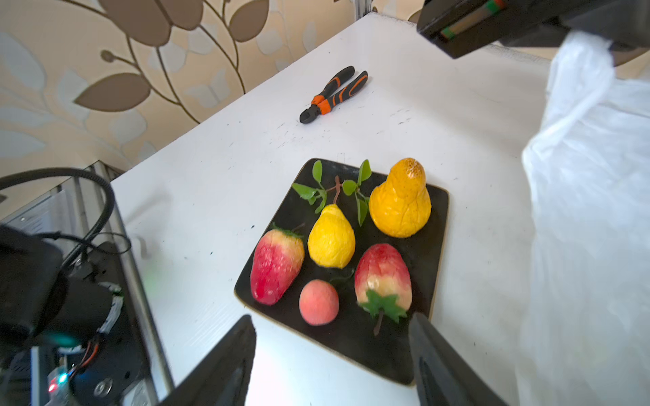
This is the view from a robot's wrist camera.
Work out how far pixel (406,93) is from pixel (488,173). Measure in centimetres.
About 19.9 cm.

Which one's further back, pixel (241,222) or pixel (589,122)?
Pixel (241,222).

Tell which is farther away: pixel (440,244) or pixel (406,93).
Pixel (406,93).

Can you tell if pixel (394,49) is more than 120 cm away from the camera?
No.

For pixel (414,278) and pixel (488,173), which is farther from the camera?
Pixel (488,173).

How far are pixel (241,222) and pixel (394,49) from each other (centimetres)?
About 46.1 cm.

